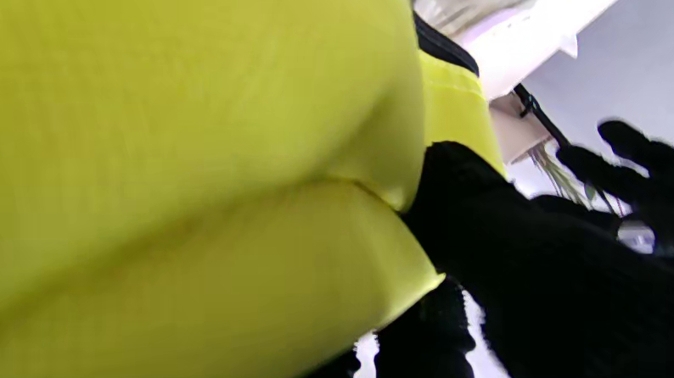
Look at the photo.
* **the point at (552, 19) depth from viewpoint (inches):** 22.3
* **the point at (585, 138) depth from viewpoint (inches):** 38.6
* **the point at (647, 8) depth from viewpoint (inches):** 33.4
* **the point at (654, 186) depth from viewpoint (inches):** 10.8
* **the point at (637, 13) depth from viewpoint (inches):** 33.8
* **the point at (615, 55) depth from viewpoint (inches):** 35.4
